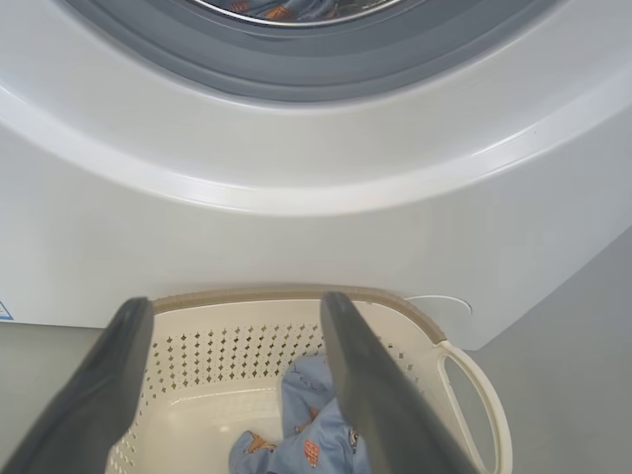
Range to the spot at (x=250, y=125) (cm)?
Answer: 26.7 centimeters
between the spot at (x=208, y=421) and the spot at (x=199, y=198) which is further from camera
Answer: the spot at (x=208, y=421)
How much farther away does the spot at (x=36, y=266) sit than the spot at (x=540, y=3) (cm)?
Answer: 10.0 centimeters
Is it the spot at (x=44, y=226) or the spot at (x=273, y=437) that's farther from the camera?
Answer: the spot at (x=273, y=437)
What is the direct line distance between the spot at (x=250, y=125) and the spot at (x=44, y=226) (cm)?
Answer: 17.6 centimeters
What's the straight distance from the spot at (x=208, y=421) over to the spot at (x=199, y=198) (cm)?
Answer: 23.6 centimeters
